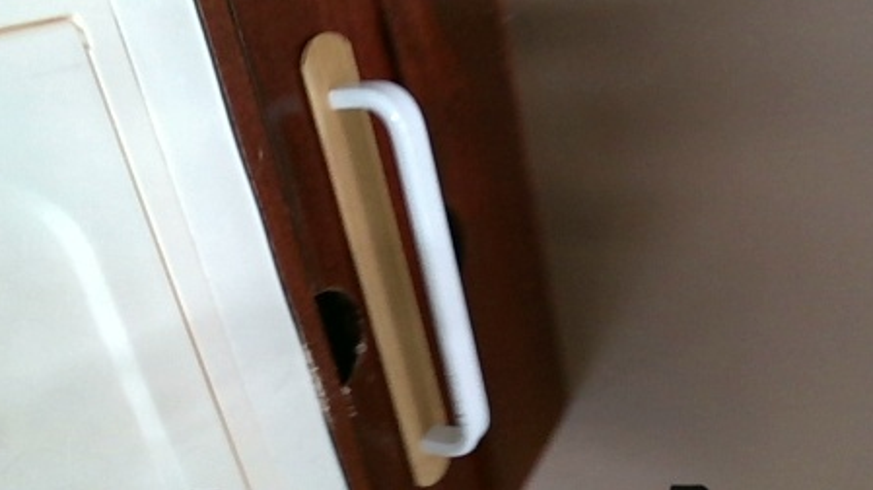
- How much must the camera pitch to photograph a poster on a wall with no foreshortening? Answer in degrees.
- Approx. 50 deg.
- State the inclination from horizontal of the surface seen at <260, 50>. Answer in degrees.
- Approx. 90 deg.
